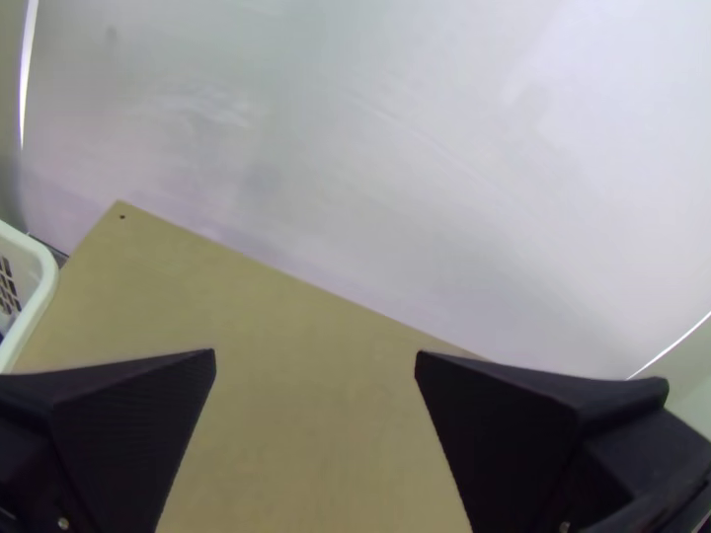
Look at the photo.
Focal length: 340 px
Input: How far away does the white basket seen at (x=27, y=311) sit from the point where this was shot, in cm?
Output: 21.4
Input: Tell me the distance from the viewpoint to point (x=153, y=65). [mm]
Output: 358
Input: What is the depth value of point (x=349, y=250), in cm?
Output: 57.6
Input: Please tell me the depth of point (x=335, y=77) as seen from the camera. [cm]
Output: 38.6
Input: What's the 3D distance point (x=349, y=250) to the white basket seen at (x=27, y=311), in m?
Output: 0.479
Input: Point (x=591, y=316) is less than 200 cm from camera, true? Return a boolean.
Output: true
